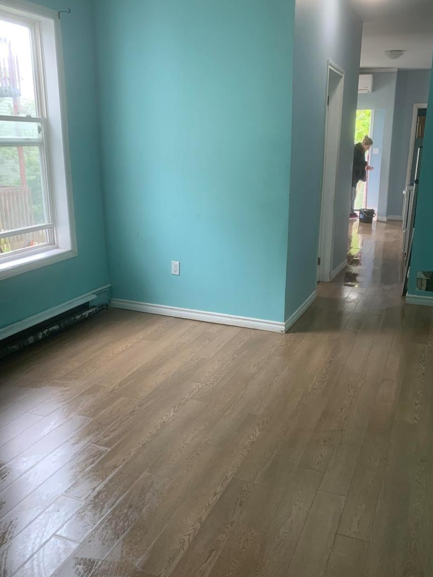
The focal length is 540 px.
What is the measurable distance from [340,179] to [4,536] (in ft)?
15.0

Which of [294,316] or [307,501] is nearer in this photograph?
[307,501]

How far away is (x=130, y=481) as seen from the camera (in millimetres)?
2315

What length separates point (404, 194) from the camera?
29.0 feet

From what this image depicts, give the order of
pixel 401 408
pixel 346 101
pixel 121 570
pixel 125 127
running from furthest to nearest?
1. pixel 346 101
2. pixel 125 127
3. pixel 401 408
4. pixel 121 570

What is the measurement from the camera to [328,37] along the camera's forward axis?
4.49 m

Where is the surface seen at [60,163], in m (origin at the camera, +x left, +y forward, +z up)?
(1.14, 4.01, 0.91)

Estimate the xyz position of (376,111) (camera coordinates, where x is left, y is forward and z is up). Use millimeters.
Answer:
(-2870, 9842, 3175)

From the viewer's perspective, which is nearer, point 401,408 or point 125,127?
point 401,408

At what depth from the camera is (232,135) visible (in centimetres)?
390

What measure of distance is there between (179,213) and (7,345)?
1.59m

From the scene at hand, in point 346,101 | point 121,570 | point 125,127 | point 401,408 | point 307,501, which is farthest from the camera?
point 346,101

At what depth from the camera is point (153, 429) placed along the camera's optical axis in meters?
2.73

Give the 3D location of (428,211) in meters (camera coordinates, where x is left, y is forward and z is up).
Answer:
(-1.79, 4.61, 0.64)

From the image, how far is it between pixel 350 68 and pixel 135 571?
505 cm

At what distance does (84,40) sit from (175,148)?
1.05 m

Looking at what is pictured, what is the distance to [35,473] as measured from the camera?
2.36 metres

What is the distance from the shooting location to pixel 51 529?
2013 millimetres

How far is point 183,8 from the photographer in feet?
12.6

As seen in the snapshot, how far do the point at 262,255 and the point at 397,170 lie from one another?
6659 millimetres

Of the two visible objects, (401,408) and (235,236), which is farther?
(235,236)

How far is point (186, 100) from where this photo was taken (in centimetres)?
398

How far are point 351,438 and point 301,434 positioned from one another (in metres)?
0.25
